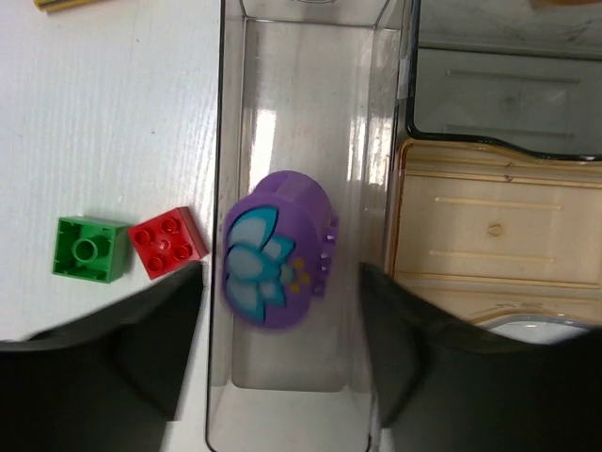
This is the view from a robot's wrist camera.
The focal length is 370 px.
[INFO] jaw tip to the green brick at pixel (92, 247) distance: 4.9 inches
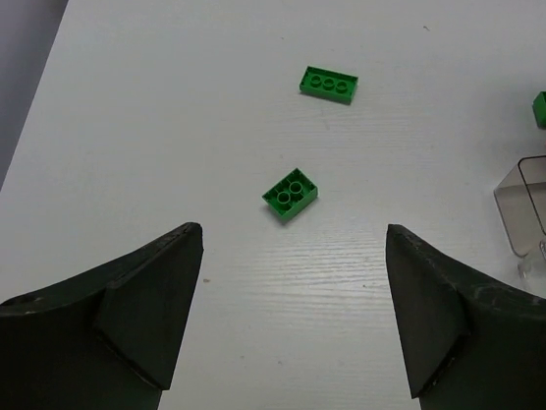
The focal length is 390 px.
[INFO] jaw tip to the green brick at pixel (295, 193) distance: 9.3 inches
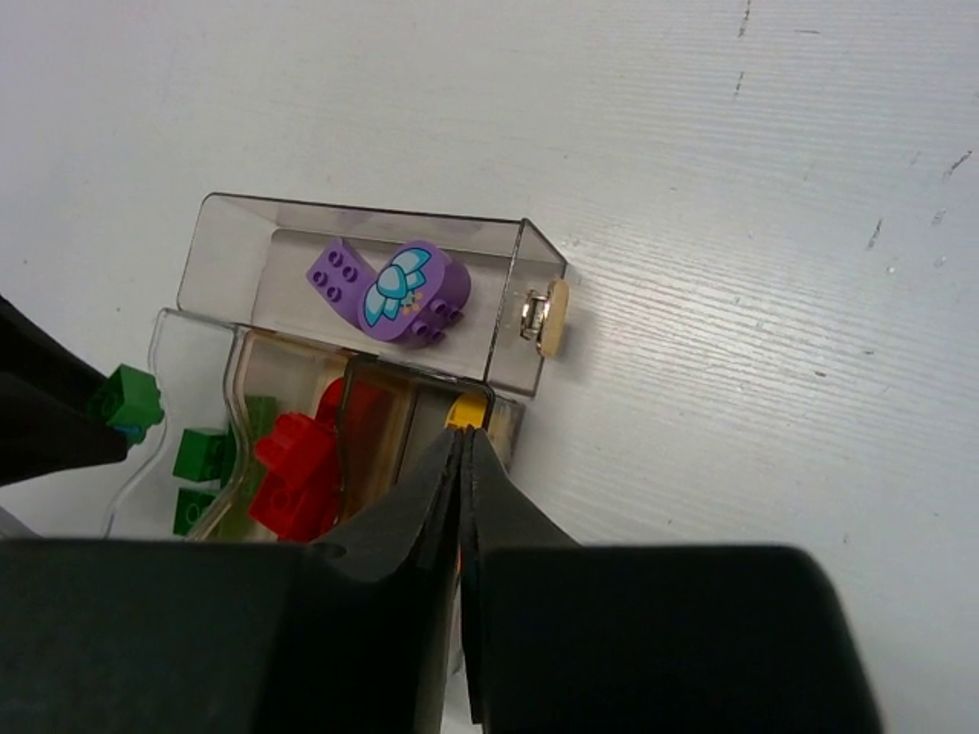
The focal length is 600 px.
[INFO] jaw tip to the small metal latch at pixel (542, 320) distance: 5.8 inches
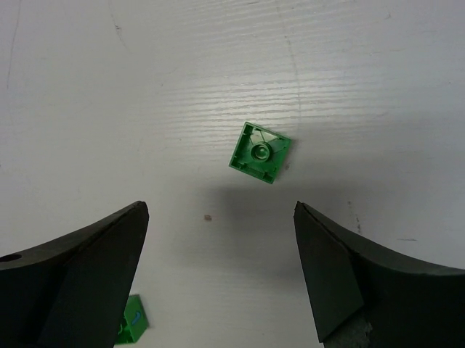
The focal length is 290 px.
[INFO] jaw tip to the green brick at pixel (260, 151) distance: 2.3 inches
